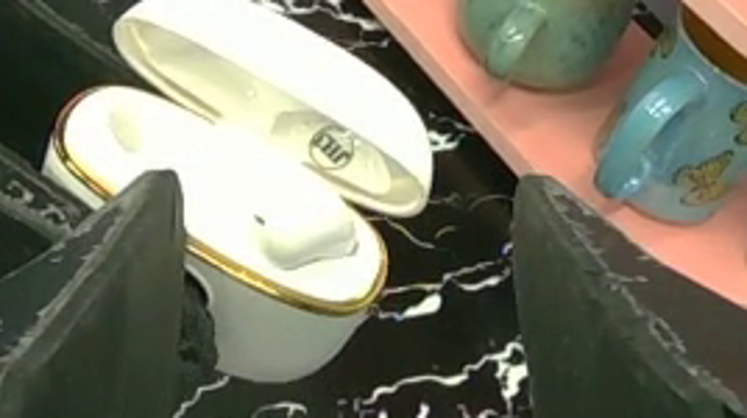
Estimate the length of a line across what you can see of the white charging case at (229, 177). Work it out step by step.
Real size ≈ 5.2 cm
Opposite edges: (88, 92), (386, 272)
Size in the image = sqrt((386 - 88)^2 + (272 - 92)^2) = 348 px
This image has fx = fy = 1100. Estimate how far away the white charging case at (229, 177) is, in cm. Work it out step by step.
Depth = focal length * real size / size in the image = 1100 * 5.2 / 348 = 16.4 cm
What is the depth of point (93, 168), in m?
0.16
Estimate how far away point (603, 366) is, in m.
0.10
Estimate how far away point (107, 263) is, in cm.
11.0
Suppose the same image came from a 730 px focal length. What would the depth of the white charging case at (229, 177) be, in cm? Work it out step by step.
Depth = focal length * real size / size in the image = 730 * 5.2 / 348 = 10.9 cm
